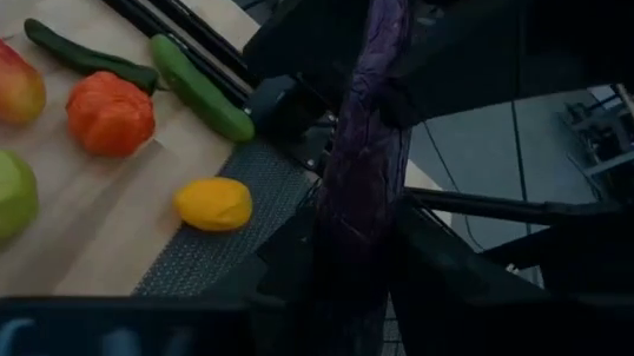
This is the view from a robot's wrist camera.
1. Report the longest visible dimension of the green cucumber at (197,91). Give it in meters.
around 0.158 meters
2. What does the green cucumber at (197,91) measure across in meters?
around 0.040 meters
